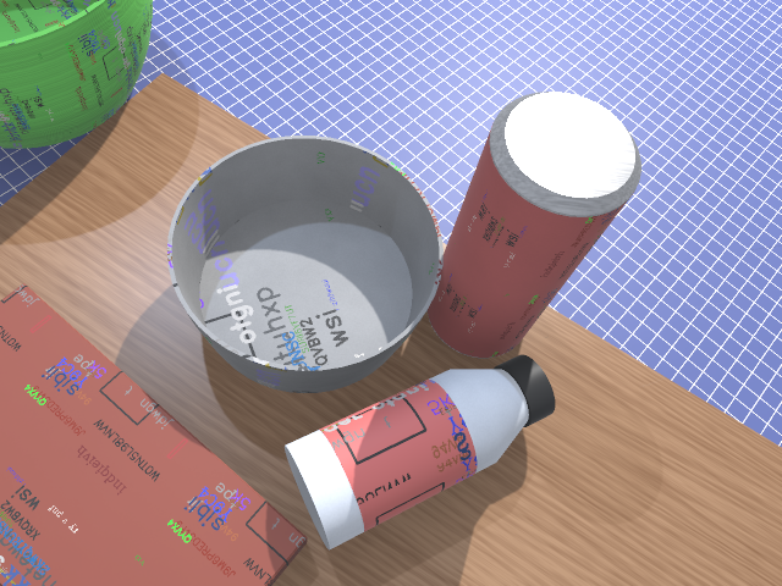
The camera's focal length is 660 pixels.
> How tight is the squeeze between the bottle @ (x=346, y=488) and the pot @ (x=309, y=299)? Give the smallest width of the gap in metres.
0.015 meters
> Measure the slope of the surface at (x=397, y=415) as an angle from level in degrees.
27°
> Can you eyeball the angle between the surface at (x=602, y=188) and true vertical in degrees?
89°
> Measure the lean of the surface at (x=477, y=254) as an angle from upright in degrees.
0°
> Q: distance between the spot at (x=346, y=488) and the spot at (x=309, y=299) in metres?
0.106 meters
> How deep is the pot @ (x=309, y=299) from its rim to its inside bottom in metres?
0.043 meters
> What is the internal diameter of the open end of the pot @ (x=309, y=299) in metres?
0.116 meters
